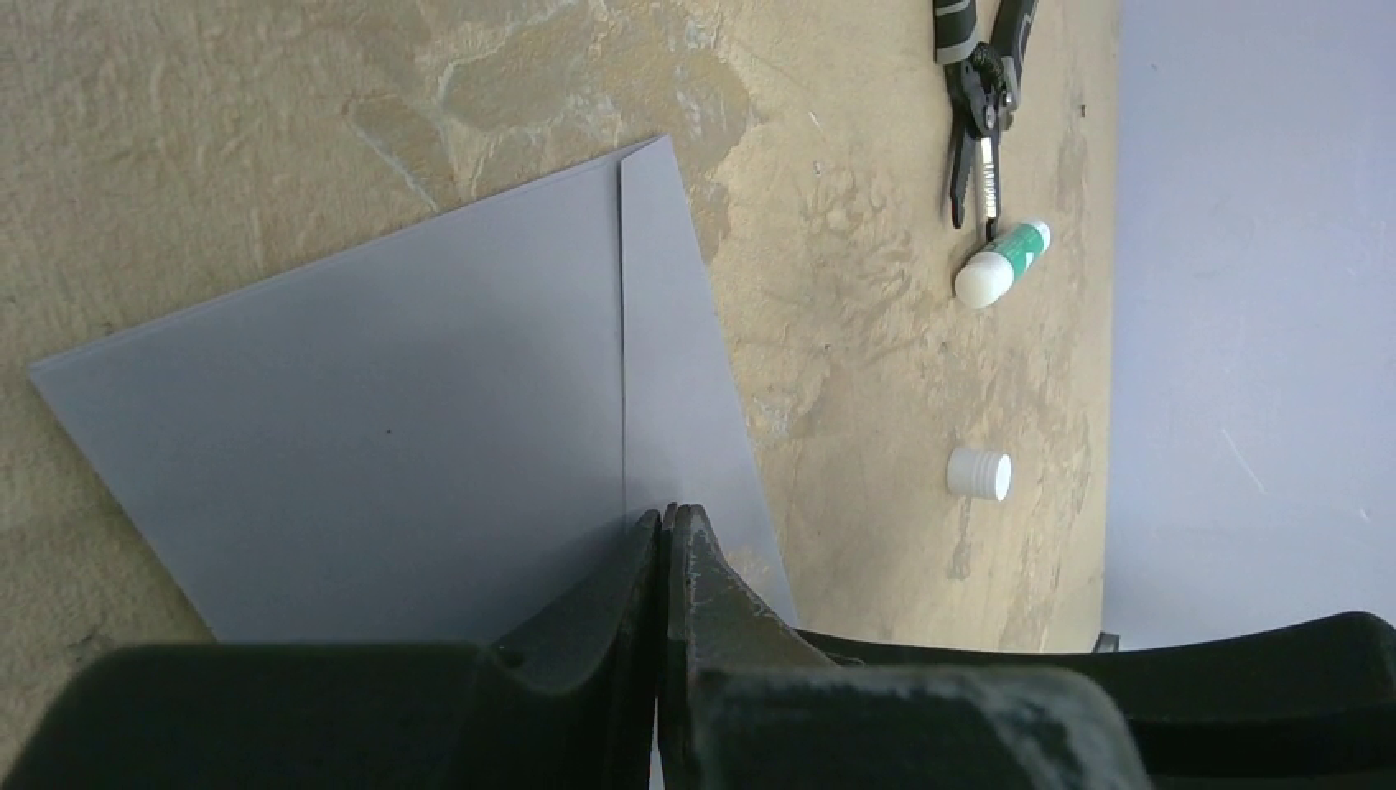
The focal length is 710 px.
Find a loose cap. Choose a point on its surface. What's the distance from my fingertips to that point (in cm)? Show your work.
Where the fingertips would meet: at (670, 517), depth ≈ 14.8 cm
Loose cap: at (980, 474), depth ≈ 28.6 cm
Ahead = object depth - fingertip depth = 28.6 - 14.8 = 13.8 cm
Right of the fingertips ≈ 11.8 cm
Down from the fingertips ≈ 0.6 cm
Total distance = √(ahead² + right² + down²) = √(13.8² + 11.8² + 0.6²) = 18.2 cm
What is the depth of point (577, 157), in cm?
13.1
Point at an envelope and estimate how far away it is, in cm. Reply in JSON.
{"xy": [412, 377], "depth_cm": 10.8}
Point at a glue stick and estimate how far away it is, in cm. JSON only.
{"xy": [1001, 267], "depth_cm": 27.6}
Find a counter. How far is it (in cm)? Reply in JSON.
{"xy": [200, 99], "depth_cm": 8.5}
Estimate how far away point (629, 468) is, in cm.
14.7
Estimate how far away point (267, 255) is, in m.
0.09
